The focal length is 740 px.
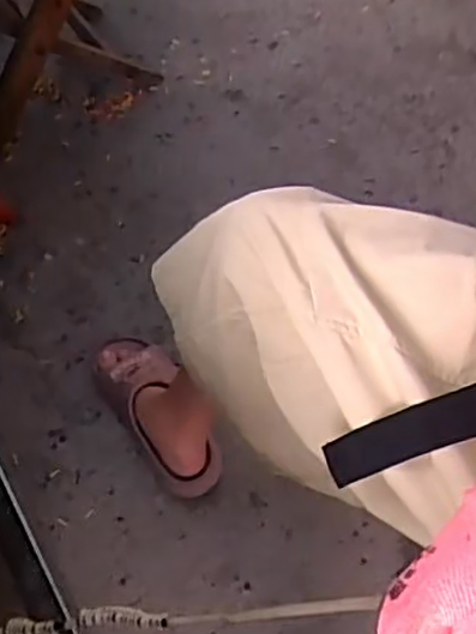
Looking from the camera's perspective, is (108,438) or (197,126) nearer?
(108,438)

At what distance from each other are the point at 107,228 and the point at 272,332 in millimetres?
631

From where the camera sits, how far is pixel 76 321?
1.07m

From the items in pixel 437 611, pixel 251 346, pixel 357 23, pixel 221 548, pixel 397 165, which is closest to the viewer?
pixel 437 611

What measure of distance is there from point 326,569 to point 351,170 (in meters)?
0.60

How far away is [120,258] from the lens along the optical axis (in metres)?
1.13

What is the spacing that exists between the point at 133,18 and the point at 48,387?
75.2 centimetres

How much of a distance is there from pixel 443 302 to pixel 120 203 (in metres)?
0.76

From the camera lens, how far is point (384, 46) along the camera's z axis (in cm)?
131.3

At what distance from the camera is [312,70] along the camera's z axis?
4.269 feet

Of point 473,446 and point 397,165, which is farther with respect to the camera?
point 397,165

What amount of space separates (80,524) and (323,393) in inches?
19.32

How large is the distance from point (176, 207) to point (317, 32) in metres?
0.46

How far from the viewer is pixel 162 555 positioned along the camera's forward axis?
0.92m

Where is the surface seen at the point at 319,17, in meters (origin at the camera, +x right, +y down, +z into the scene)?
(0.154, -0.565, 1.355)

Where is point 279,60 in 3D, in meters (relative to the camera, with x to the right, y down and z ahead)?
(0.075, -0.462, 1.298)

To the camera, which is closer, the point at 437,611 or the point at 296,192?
the point at 437,611

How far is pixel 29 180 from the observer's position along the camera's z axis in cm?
121.1

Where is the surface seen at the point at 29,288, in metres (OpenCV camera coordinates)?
(-0.317, -0.045, 1.115)

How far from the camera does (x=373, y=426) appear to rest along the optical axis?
1.675 feet

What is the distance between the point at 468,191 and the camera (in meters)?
1.15

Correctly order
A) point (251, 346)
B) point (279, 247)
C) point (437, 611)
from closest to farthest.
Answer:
point (437, 611) → point (279, 247) → point (251, 346)

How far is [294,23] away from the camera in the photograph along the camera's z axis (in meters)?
1.34
